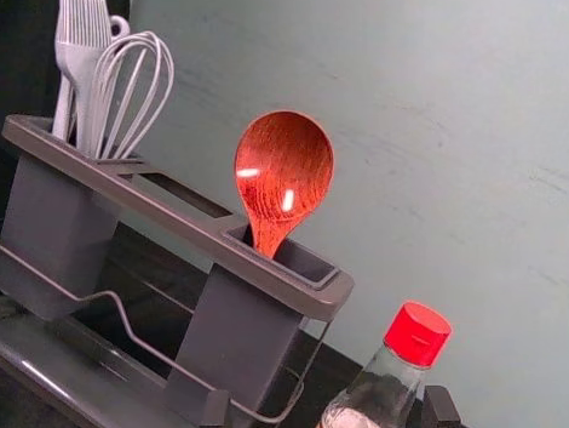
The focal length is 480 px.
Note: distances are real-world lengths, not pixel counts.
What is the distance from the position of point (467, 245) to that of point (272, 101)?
40.7cm

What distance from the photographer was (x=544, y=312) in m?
0.730

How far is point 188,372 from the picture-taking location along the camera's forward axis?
0.904 feet

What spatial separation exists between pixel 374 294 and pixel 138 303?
0.461 m

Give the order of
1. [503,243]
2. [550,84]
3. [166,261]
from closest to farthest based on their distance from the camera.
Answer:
[166,261] → [550,84] → [503,243]

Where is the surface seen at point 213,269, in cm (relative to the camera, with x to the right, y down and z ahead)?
(-3.9, 3.1, 26.7)

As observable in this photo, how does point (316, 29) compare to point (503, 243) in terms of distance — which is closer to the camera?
point (503, 243)

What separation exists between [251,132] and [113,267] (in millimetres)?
300

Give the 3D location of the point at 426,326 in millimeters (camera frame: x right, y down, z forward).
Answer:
(71, 56, 235)

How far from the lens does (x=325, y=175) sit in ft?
0.945

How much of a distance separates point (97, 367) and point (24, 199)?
0.437ft

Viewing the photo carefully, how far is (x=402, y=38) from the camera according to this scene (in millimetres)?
748

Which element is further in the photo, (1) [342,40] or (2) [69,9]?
(1) [342,40]

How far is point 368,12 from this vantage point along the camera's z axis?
0.761m

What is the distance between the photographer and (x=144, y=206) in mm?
268

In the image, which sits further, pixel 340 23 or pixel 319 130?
pixel 340 23

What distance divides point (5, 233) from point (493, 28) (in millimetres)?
688

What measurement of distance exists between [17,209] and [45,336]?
107mm

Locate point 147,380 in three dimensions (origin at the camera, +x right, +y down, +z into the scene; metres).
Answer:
(-0.100, 0.121, 0.346)

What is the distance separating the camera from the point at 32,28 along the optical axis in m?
0.830

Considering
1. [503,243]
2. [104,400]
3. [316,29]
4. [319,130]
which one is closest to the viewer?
[319,130]

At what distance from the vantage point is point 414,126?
2.494 feet

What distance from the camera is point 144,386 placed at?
1.133ft
